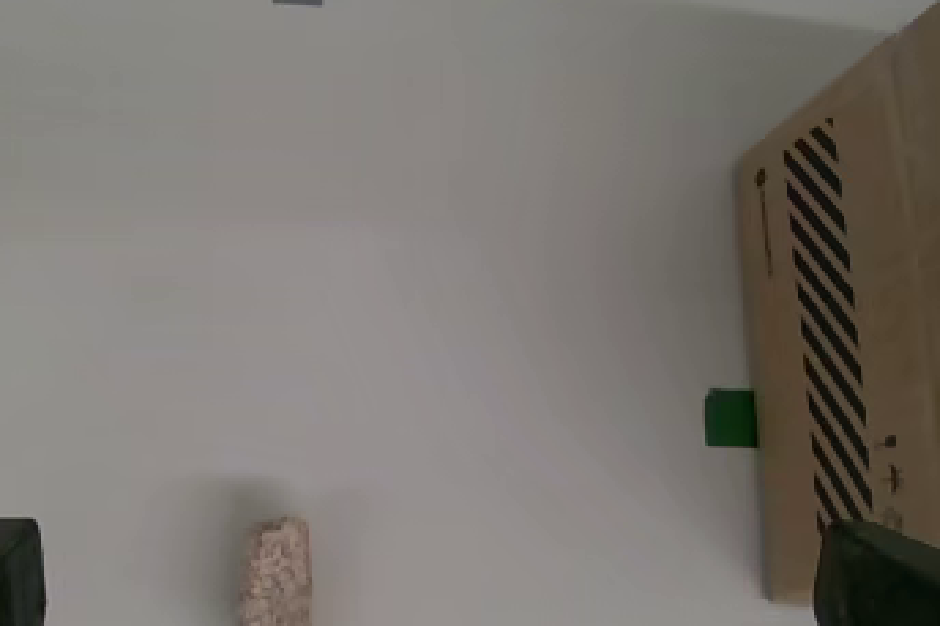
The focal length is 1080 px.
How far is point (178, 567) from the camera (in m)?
0.397
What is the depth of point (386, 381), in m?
0.427
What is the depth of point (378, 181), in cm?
44.4
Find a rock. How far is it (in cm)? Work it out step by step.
Position in the image: (280, 550)
Edges: (241, 615), (310, 615)
Apparent size = 310 − 241 = 69 px
True size ≈ 2.5 cm
Distance from the camera = focal length × true size / apparent size = 1080 × 2.5 / 69 = 39.1 cm
